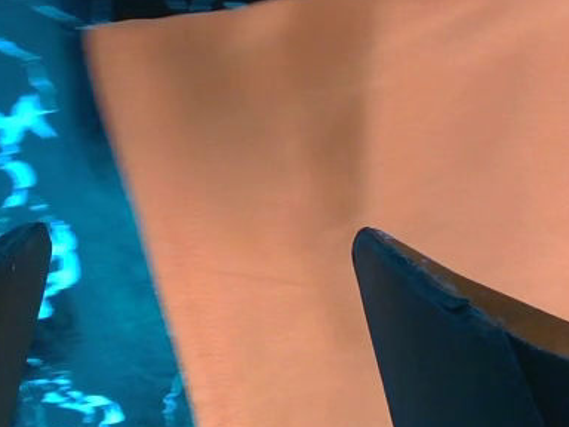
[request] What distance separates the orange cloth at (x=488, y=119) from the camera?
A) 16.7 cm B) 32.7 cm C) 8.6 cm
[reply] A
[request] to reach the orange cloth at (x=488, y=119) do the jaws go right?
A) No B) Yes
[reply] B
